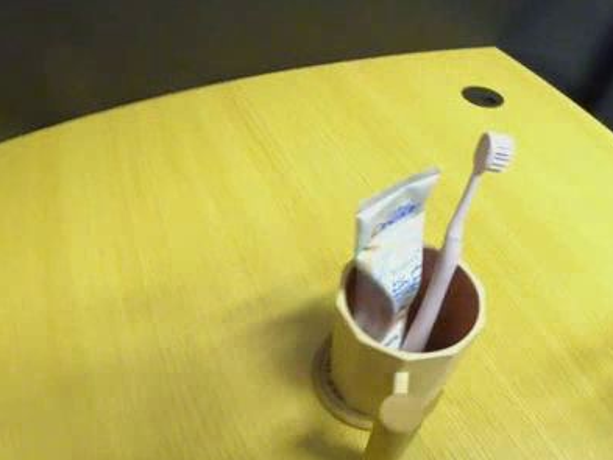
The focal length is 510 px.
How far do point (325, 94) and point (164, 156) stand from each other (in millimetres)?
210

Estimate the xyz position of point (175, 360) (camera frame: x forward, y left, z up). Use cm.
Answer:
(32.3, 9.2, -9.9)

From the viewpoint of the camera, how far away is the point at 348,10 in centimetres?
51.1

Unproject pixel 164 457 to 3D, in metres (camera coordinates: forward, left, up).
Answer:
(0.272, 0.093, -0.156)

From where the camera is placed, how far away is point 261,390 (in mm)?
310

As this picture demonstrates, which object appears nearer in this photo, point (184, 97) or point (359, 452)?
point (359, 452)

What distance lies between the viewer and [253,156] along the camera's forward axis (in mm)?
484

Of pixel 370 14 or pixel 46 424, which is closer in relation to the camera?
pixel 46 424

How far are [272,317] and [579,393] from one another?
0.232 meters

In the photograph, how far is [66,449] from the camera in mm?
270

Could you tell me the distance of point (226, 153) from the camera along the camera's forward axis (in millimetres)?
485

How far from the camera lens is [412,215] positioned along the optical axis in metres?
0.224

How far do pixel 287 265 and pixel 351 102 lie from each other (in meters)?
0.273

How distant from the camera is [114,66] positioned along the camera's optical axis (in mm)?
469

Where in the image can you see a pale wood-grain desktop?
[28, 323]

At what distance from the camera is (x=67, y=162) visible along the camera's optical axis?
0.473 m

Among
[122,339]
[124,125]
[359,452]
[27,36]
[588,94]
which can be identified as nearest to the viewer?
[359,452]

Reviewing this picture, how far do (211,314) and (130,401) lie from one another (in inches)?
3.65
